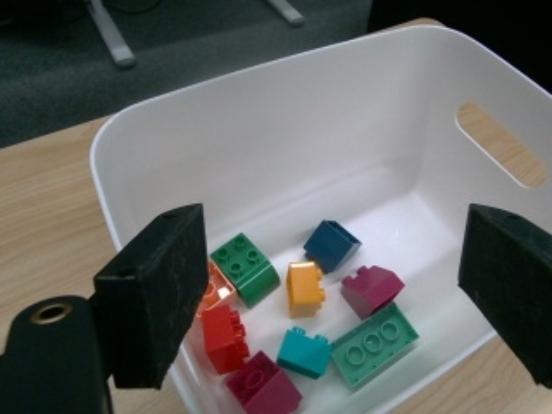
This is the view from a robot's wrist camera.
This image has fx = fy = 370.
Q: In this image, which is closer: the spot at <357, 206> or the bricks at <373, 292>?
[A] the spot at <357, 206> [B] the bricks at <373, 292>
A: [B] the bricks at <373, 292>
Q: please estimate depth for the spot at <480, 73>
[A] 6.6 cm [B] 13.0 cm [C] 50.5 cm [D] 25.7 cm
A: [D] 25.7 cm
Q: Assess if the spot at <340, 249> is at a larger distance from the camera than the spot at <100, 49>.
[A] Yes [B] No
A: [B] No
